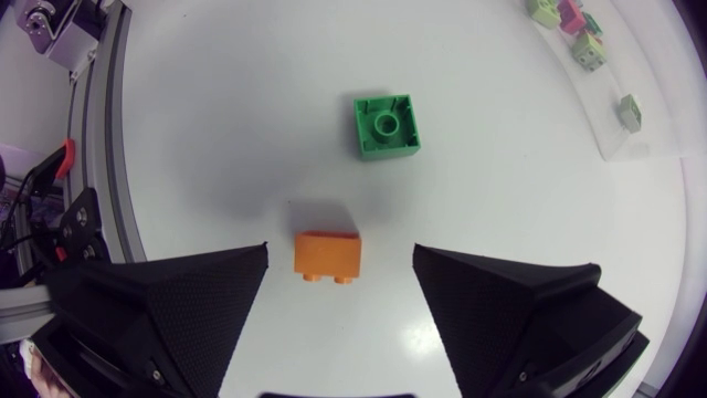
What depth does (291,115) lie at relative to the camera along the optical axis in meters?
0.156

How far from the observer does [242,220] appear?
150 millimetres

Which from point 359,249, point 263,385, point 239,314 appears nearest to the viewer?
point 239,314

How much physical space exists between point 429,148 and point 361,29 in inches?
4.02

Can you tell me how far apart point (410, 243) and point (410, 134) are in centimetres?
6.4

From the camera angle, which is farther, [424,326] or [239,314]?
[424,326]

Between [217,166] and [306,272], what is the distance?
0.314 ft

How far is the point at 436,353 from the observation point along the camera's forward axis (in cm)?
13.5

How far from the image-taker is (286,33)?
6.43 inches

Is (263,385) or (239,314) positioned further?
(263,385)

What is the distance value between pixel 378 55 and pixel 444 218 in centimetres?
11.8

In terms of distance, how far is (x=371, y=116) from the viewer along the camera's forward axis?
0.463 feet

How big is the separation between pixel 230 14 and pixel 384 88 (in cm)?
15.7

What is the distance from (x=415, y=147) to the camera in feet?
0.413

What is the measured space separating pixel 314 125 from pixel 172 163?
0.367 ft

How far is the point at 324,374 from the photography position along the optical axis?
137mm

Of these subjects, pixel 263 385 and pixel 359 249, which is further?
pixel 263 385

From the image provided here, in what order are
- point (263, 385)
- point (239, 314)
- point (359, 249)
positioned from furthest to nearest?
point (263, 385) > point (359, 249) > point (239, 314)

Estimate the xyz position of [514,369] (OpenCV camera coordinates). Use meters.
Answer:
(0.041, 0.044, 0.038)

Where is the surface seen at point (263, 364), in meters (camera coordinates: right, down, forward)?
(-0.057, 0.127, 0.140)

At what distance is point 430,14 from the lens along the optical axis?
160 millimetres

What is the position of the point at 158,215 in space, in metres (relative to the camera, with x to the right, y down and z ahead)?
(-0.142, 0.022, 0.154)

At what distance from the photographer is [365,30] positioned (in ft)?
0.527
